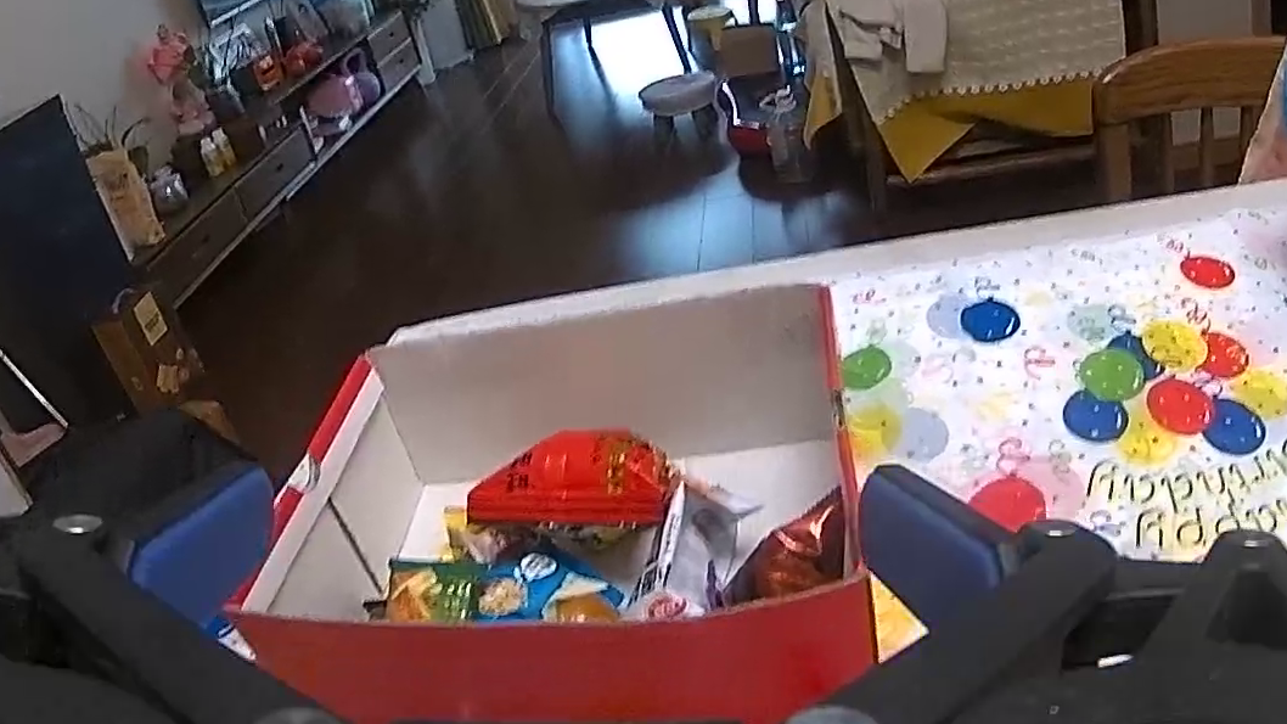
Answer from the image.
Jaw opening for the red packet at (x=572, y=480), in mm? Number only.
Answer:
50
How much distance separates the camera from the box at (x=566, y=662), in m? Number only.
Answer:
0.322
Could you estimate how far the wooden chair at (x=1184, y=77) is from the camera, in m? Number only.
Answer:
0.802
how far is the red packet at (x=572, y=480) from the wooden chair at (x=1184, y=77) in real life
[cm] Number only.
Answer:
81.0
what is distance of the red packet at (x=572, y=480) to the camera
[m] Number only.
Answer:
0.443
